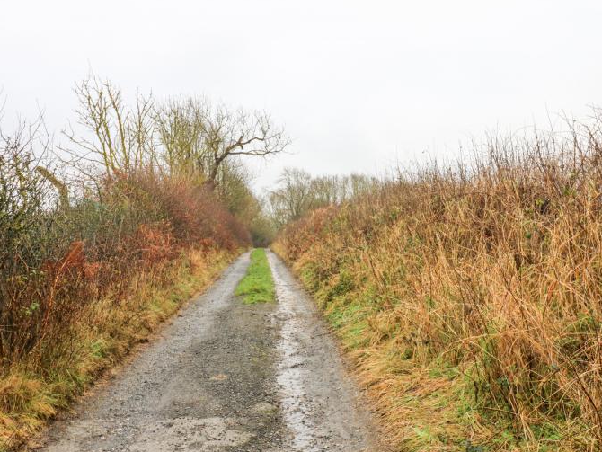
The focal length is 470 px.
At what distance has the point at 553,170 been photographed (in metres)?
6.23

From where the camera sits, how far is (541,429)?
342 cm

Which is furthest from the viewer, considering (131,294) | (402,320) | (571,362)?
(131,294)

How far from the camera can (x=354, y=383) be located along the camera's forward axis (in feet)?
19.7

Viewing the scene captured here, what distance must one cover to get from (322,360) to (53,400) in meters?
3.68

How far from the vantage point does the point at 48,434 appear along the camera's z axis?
177 inches

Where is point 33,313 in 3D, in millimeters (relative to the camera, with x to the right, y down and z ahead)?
(-3059, 998, 5354)

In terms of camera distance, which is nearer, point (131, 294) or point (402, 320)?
point (402, 320)

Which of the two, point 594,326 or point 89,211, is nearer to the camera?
point 594,326

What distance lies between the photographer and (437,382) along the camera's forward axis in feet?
16.1

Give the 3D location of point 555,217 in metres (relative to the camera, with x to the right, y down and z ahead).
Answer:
(3.11, -0.10, 5.76)

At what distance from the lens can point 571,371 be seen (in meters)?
3.56

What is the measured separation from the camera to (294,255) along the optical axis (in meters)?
24.6

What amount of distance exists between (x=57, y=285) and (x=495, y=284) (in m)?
5.21

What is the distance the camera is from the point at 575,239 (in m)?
4.93

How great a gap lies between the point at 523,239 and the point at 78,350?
18.9 ft

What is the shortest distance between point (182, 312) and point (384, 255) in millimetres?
5071

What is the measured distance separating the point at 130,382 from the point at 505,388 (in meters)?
4.60

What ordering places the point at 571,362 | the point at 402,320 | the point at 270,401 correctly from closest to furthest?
1. the point at 571,362
2. the point at 270,401
3. the point at 402,320

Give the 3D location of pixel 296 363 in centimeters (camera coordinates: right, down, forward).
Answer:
(-7, 207, 706)

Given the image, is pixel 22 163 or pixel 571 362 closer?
pixel 571 362

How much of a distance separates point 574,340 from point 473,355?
2.80ft

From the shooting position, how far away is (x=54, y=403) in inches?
196
